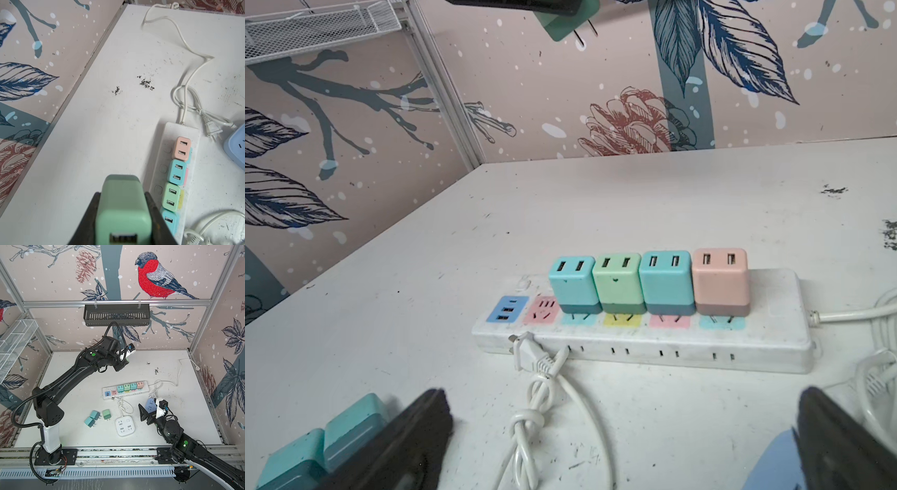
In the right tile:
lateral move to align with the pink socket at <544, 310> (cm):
left by 7.3
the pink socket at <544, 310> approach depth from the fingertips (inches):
7.9
